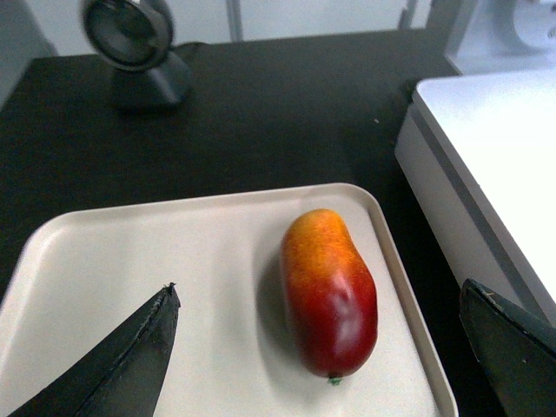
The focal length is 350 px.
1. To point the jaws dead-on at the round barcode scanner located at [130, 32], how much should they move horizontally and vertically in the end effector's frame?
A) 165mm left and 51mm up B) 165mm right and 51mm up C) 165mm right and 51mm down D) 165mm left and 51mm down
A
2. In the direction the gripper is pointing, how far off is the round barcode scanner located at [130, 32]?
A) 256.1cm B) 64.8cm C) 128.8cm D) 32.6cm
D
